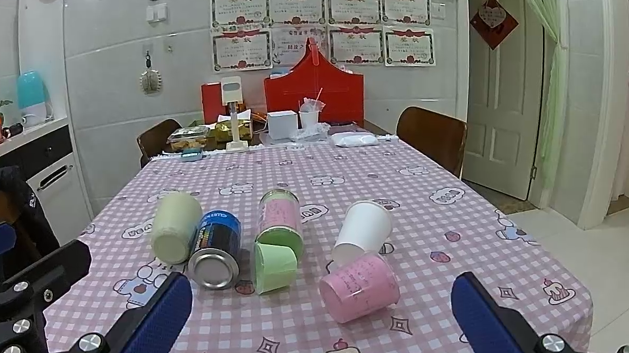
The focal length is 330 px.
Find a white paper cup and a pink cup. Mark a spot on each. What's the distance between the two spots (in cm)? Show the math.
White paper cup: pixel (367, 227), depth ≈ 42.2 cm
Pink cup: pixel (363, 286), depth ≈ 32.0 cm
Gap across the image ≈ 5.1 cm
Depth gap = 42.2 - 32.0 = 10.2 cm
Straight-line distance = √(gap across the image² + depth gap²) = √(5.1² + 10.2²) = 11.4 cm
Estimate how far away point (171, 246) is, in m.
0.420
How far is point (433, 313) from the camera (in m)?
0.338
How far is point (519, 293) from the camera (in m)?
0.347
